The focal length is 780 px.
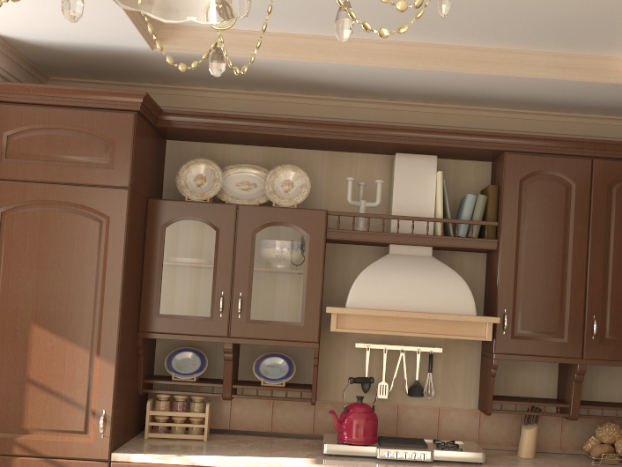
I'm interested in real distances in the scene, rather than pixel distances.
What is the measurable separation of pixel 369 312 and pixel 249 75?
3.94 ft

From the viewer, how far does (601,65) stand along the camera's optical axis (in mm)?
3266

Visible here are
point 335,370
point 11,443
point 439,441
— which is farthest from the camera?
point 335,370

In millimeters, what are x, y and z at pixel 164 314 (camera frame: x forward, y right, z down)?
(3526, -655, 362)

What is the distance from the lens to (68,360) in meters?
3.22

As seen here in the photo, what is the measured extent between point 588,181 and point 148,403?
2.24 metres

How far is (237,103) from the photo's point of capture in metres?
3.88

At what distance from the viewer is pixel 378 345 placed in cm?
375

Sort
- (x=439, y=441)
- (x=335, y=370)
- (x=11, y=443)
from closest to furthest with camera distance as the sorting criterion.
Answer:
(x=11, y=443)
(x=439, y=441)
(x=335, y=370)

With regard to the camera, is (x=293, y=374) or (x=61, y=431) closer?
(x=61, y=431)

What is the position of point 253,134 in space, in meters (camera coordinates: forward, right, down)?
(3.61, -0.26, -0.45)

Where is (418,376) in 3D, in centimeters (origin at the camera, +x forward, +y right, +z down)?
(373, 52, 69)

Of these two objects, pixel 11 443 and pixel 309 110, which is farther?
pixel 309 110

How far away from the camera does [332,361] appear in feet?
12.4

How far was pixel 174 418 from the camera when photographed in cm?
358

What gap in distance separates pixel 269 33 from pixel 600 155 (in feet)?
5.19

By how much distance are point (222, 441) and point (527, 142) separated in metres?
1.95

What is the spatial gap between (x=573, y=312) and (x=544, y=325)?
15 cm

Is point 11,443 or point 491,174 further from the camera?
point 491,174

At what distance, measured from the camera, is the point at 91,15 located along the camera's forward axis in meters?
2.97

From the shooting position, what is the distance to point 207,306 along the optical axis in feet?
11.6

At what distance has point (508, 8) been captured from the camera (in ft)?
9.28

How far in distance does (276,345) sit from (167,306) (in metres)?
0.52
